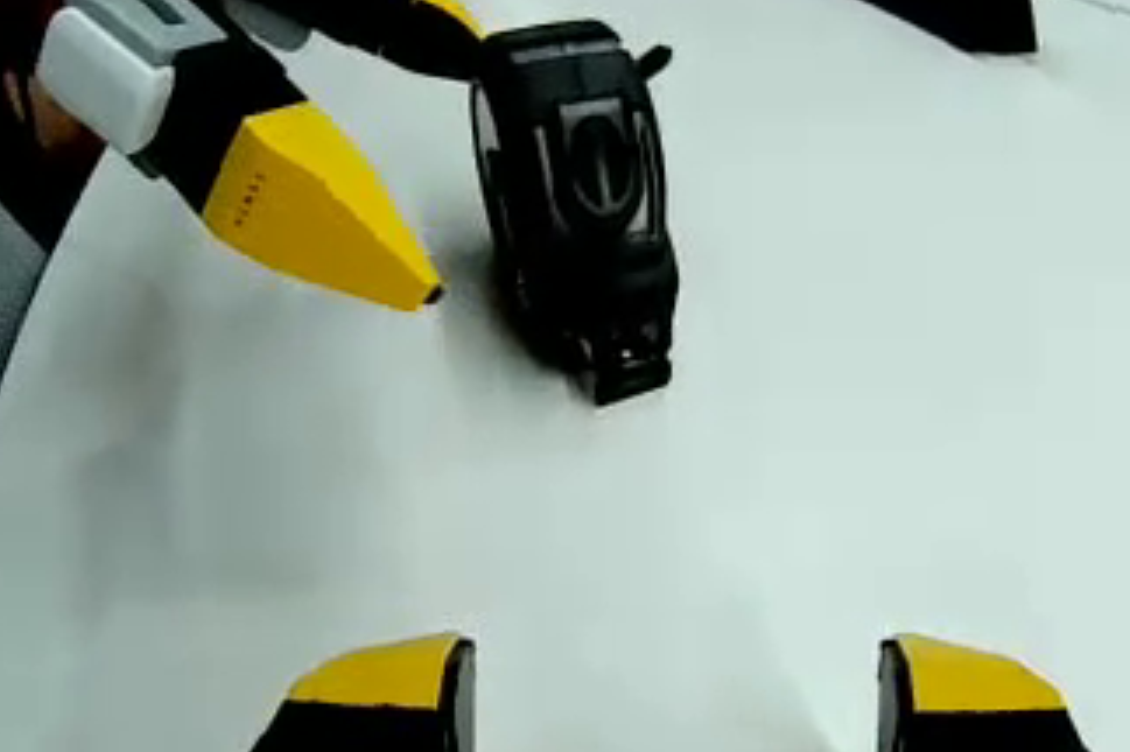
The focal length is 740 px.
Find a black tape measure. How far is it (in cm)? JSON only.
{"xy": [571, 166], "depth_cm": 19.2}
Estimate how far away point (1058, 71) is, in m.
0.455
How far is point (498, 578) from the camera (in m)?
0.166
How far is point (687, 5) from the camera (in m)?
0.489
